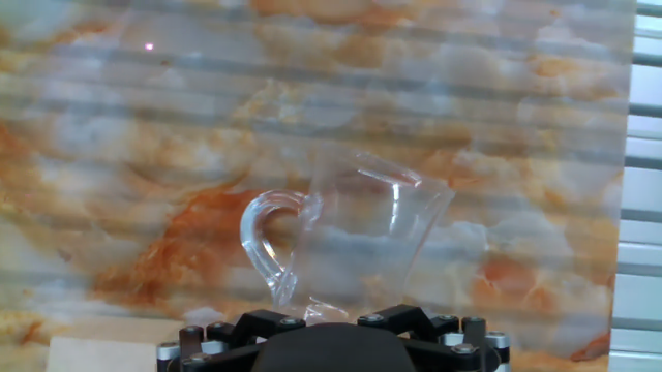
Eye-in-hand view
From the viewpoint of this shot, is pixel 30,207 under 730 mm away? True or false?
True.
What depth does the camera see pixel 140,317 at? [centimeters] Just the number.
32.3
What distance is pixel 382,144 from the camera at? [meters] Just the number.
0.342
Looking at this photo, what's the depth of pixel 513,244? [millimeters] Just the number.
343
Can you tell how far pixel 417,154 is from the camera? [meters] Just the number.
0.343
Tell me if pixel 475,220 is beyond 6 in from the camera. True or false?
True.
